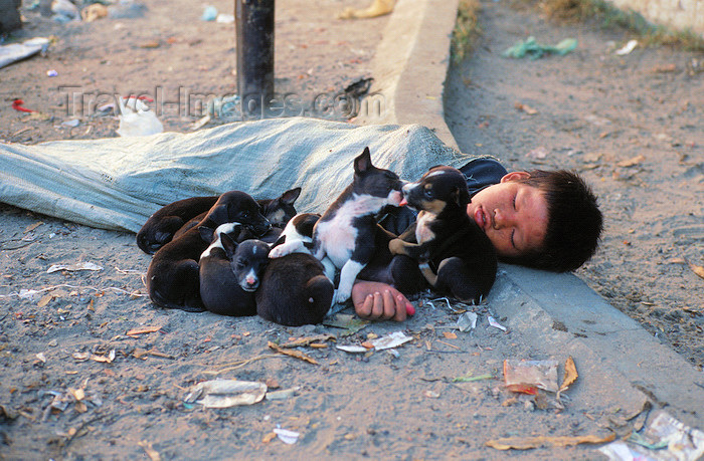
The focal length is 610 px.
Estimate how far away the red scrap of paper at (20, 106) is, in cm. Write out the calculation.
Opposite edges: (15, 99), (30, 112)
Physical span ≈ 20.7 cm
Span in pixels = √((30 - 15)² + (112 - 99)²) = 20 px
Distance from the camera = focal length · physical span / span in pixels = 610 · 20.7 / 20 = 631.4 cm
